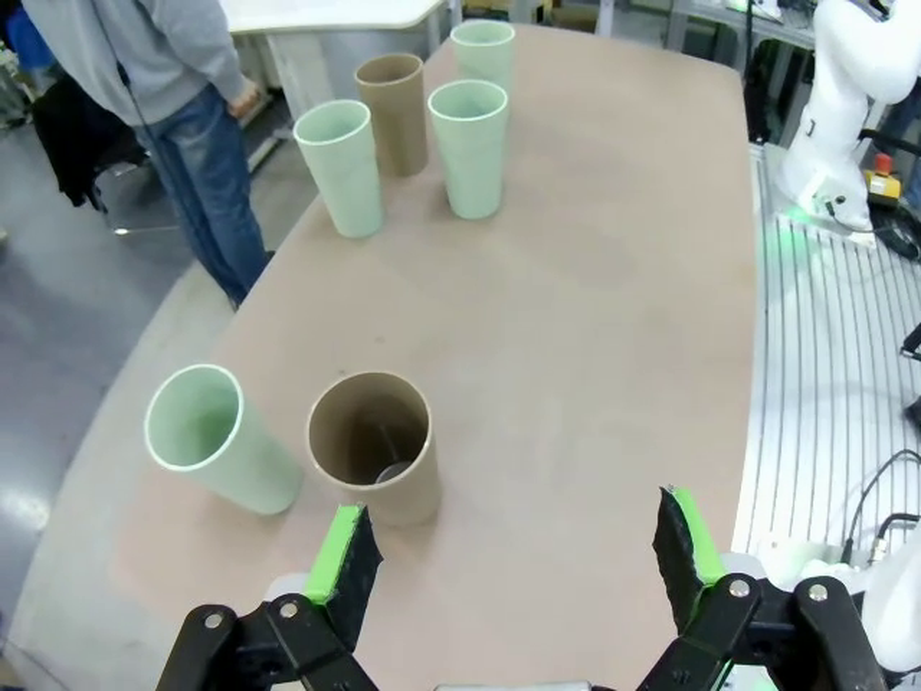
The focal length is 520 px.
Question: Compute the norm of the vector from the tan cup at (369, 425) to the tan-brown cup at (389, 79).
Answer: 478 mm

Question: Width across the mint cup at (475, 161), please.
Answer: 75 mm

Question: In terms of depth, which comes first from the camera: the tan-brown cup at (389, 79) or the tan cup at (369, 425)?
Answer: The tan cup

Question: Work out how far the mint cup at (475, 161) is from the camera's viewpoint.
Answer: 569 mm

